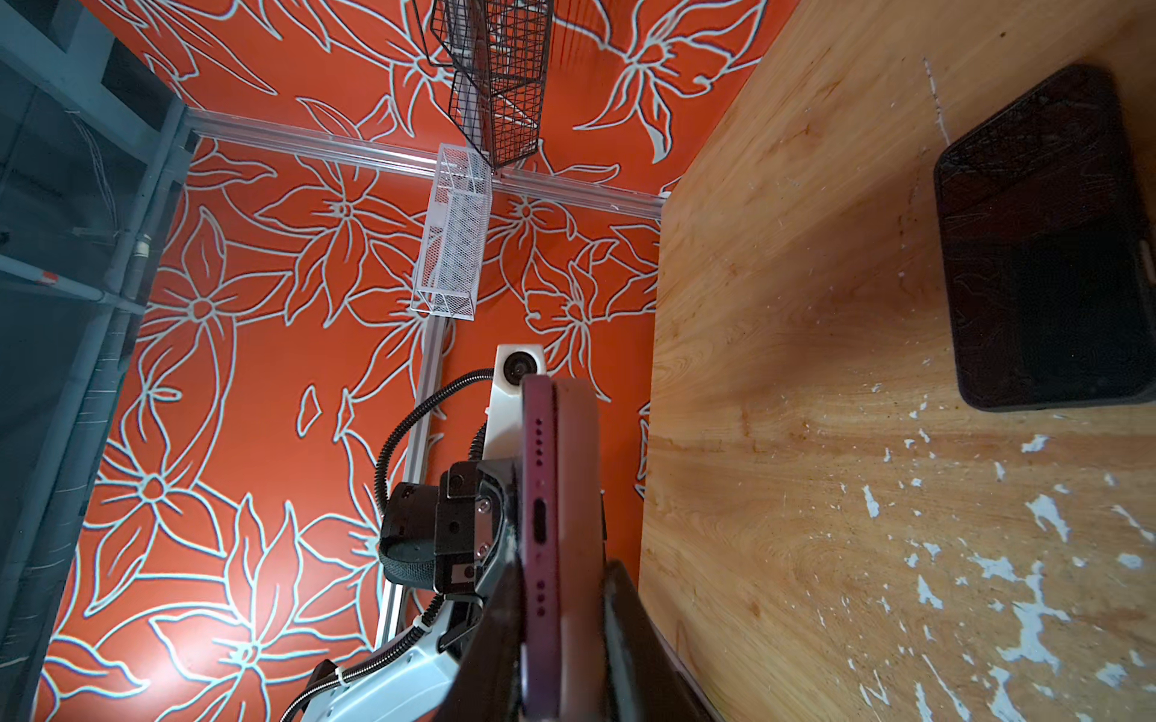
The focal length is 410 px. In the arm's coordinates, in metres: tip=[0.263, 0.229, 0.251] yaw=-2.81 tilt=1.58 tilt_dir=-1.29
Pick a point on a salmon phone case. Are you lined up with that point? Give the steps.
Salmon phone case: at (579, 500)
Spot straight below the gripper: right of the image
Error right in the image: about 0.023 m (measured parallel to the ground, though from here the point appears left of the landing spot)
Error up in the image: about -0.001 m
Image right, in the arm's axes = (cos(yaw), sin(yaw)) = (cos(-2.81), sin(-2.81)) = (-0.946, -0.326)
Image up, in the arm's axes = (-sin(yaw), cos(yaw)) = (0.326, -0.946)
Move = error right * image right + error up * image up = 0.023 * (-0.946, -0.326) + (-0.001) * (0.326, -0.946) = (-0.022, -0.007) m
Goal = tip + move = (0.263, 0.229) + (-0.022, -0.007) = (0.241, 0.222) m
Length of the move = sqrt((-0.022)^2 + (-0.007)^2) = 0.023 m
Lined up (within 0.02 m)? 0.023 >= 0.02, so no
